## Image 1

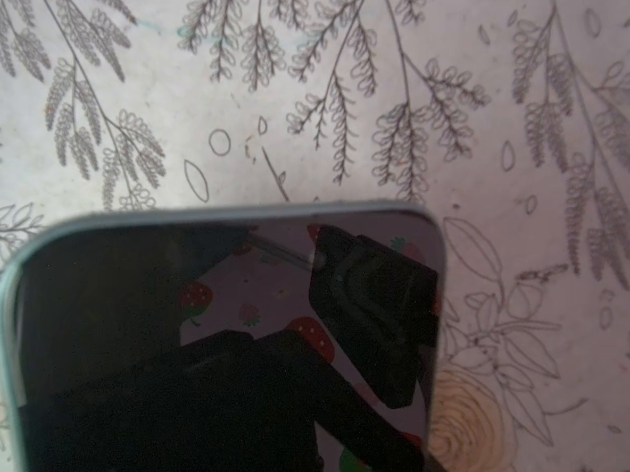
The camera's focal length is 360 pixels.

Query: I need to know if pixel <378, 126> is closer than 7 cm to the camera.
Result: No.
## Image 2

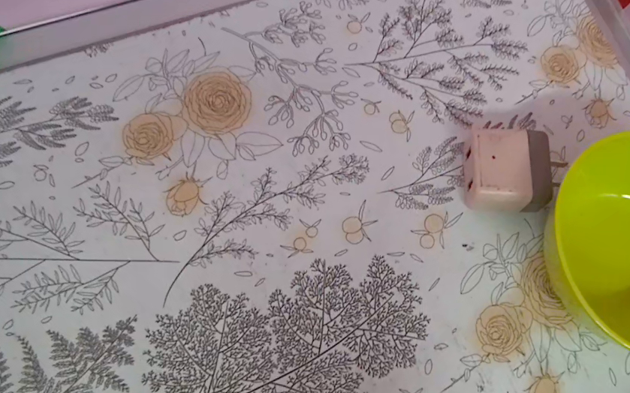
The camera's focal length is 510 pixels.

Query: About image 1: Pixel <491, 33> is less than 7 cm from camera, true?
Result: No.
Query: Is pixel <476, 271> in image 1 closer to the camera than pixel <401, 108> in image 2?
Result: Yes.
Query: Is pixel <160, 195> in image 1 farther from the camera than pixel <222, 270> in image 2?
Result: No.
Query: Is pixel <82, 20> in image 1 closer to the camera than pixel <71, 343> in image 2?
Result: Yes.
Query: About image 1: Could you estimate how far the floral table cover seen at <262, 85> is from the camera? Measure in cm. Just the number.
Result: 9.5
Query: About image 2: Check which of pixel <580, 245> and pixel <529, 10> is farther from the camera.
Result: pixel <529, 10>
